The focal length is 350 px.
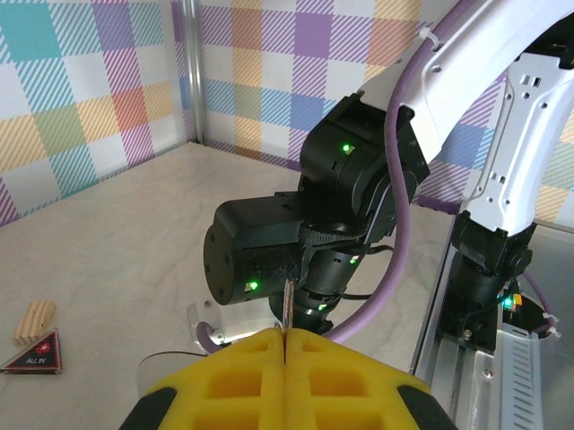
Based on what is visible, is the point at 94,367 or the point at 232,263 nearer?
the point at 232,263

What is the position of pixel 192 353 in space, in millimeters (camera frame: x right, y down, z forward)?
(-109, 167, 426)

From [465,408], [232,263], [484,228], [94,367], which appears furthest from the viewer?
[484,228]

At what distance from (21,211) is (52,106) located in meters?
0.215

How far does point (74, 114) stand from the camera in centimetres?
72.2

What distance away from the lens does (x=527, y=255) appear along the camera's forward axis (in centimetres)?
43.9

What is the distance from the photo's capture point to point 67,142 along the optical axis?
2.377 ft

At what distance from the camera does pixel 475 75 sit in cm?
24.4

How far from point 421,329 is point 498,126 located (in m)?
0.269

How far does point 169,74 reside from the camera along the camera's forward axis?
0.914 metres

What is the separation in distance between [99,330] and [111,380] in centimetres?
8.0

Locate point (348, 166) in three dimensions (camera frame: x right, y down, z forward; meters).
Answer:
(0.044, -0.033, 0.235)

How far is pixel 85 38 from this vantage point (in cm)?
69.7

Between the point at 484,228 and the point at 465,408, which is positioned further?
the point at 484,228

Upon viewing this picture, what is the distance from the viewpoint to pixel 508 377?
41.2 cm

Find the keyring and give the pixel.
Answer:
(287,307)

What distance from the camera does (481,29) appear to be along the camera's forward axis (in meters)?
0.234

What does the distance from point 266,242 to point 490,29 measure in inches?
8.20
